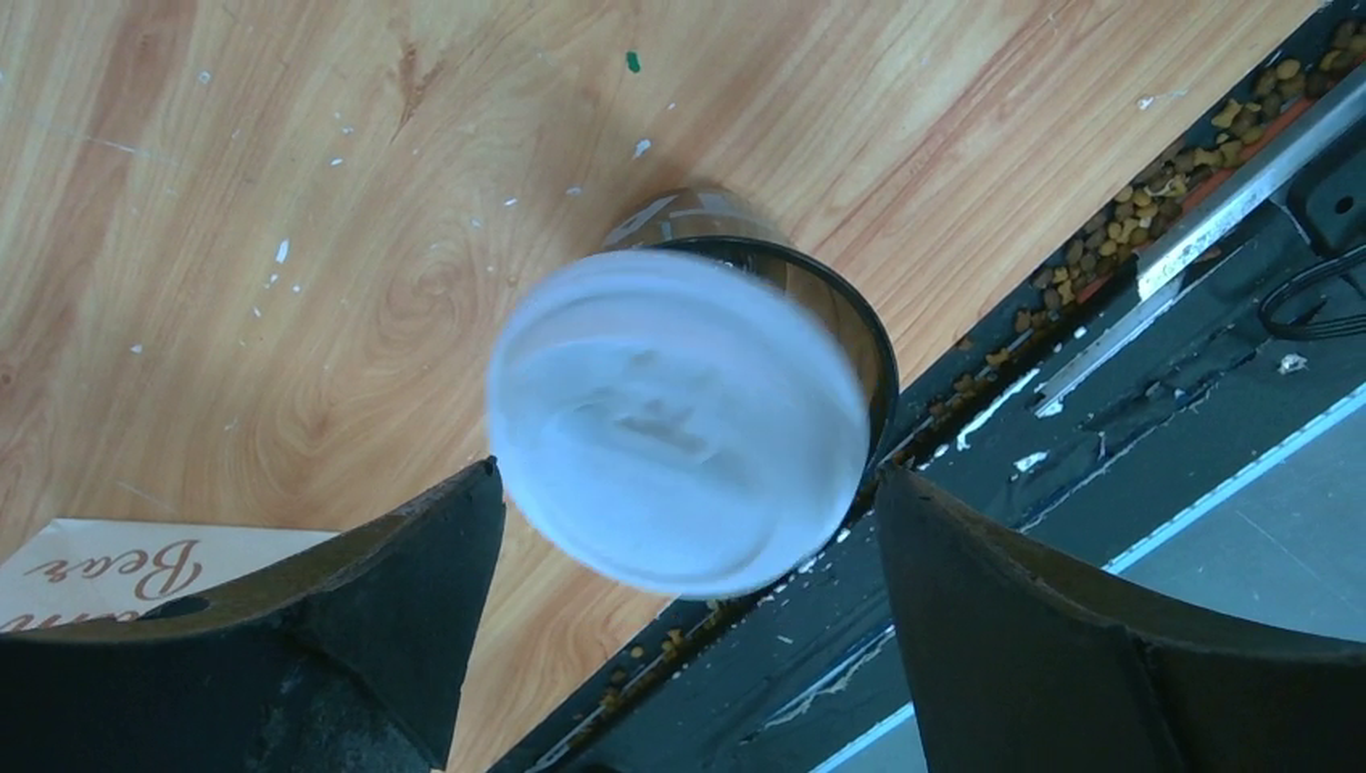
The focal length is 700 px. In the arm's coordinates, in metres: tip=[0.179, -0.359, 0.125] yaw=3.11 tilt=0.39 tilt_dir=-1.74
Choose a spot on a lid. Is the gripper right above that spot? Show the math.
Lid: pixel (680, 411)
Going straight down, the gripper lands at: (689, 474)
Error right in the picture ~ -0.003 m
Error up in the picture ~ 0.025 m
Picture right, in the arm's axes = (cos(yaw), sin(yaw)) = (cos(3.11), sin(3.11)) = (-1.000, 0.032)
Picture up, in the arm's axes = (-sin(yaw), cos(yaw)) = (-0.032, -1.000)
Move = error right * picture right + error up * picture up = -0.003 * (-1.000, 0.032) + 0.025 * (-0.032, -1.000) = (0.002, -0.025) m
New position = tip + move = (0.179, -0.359) + (0.002, -0.025) = (0.181, -0.384) m
Distance to move = sqrt(0.002**2 + (-0.025)**2) = 0.025 m
Lined up (within 0.02 m)? 0.025 >= 0.02, so no
